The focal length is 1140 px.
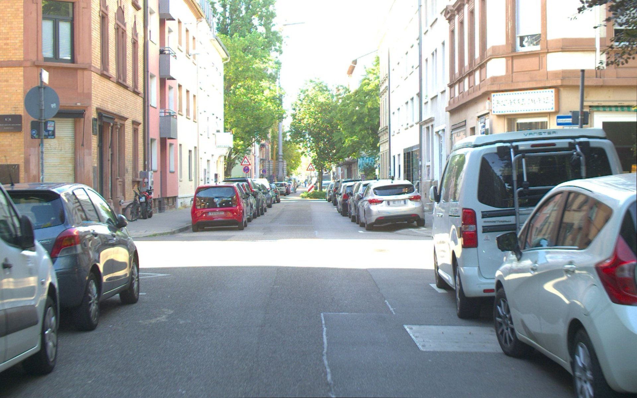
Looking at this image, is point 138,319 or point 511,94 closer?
point 138,319

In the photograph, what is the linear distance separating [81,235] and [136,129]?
3011 cm

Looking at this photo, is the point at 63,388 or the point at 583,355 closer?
the point at 583,355

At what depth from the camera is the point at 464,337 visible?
426 inches

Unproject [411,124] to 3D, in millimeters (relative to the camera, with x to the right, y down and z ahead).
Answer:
(5485, -4038, 65695)

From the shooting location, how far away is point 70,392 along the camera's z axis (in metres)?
8.11

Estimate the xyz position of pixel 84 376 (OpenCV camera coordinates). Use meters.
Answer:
(-1.80, 1.40, 8.84)

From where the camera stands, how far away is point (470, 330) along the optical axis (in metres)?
11.4

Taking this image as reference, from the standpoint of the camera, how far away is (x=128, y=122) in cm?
3933

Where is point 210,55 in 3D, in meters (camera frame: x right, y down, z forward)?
(-6.27, -8.24, 67.38)

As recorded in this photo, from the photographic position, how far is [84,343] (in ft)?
34.8

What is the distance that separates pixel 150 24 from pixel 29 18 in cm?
1211

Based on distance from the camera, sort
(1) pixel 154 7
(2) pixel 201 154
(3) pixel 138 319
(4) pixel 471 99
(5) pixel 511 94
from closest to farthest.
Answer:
(3) pixel 138 319 < (5) pixel 511 94 < (4) pixel 471 99 < (1) pixel 154 7 < (2) pixel 201 154

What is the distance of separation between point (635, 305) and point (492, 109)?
95.6 ft

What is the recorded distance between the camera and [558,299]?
305 inches

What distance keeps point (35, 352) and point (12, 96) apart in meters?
25.9

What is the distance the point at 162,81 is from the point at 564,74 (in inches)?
885

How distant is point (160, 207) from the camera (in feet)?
140

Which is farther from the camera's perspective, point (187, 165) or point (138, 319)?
point (187, 165)

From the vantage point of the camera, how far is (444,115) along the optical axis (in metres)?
48.2

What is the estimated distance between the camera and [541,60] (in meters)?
31.9

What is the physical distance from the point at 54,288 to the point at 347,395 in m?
2.47

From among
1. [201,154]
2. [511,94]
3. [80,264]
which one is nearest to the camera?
[80,264]
